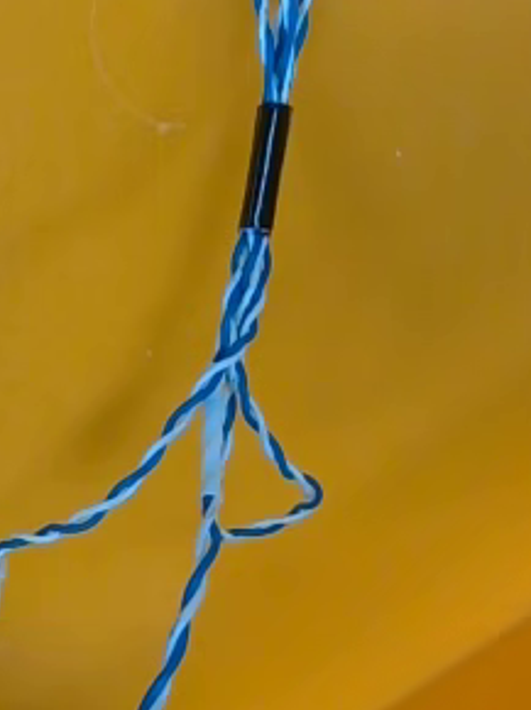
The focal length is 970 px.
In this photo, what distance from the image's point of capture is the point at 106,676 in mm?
196

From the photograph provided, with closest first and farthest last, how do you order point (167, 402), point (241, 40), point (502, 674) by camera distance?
point (241, 40) < point (167, 402) < point (502, 674)

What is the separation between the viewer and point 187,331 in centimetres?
17.0

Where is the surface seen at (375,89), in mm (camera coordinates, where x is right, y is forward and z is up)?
(18, 159, 43)

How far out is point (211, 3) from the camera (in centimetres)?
14.9

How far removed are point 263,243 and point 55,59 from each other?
0.045m

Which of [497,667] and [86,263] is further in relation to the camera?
[497,667]

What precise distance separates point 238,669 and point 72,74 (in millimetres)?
122

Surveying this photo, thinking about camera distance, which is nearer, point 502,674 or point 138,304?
point 138,304

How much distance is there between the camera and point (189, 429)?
17.7 centimetres

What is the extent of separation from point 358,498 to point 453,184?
6.1 cm

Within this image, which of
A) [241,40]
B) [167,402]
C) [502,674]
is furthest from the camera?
[502,674]

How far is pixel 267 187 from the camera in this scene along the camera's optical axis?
15.7 centimetres

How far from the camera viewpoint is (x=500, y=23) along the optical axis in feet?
0.518

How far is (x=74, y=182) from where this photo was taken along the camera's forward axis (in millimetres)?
157

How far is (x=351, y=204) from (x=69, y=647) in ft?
0.338

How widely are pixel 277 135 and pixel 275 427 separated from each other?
2.13 inches

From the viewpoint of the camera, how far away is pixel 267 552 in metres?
0.190

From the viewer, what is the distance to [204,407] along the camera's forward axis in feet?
0.576

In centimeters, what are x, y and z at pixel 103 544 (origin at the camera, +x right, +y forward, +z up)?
(-3.1, 18.4, -3.6)

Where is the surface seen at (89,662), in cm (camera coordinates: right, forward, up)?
(-3.6, 19.4, -6.2)

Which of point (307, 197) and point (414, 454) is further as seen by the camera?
point (414, 454)

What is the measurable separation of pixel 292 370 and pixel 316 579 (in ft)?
0.147
